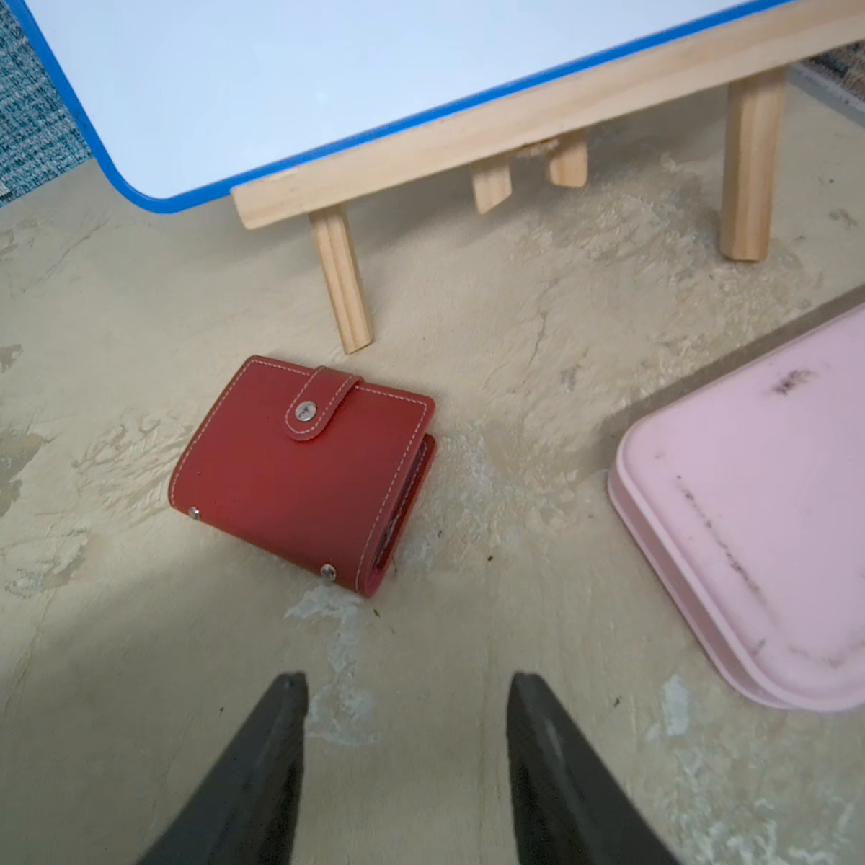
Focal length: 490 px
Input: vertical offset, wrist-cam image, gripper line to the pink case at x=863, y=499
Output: Up 0.3 inches
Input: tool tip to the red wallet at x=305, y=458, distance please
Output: Roughly 5.1 inches
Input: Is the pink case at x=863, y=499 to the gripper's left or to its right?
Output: Right
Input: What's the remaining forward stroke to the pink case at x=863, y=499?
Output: Roughly 2.2 inches
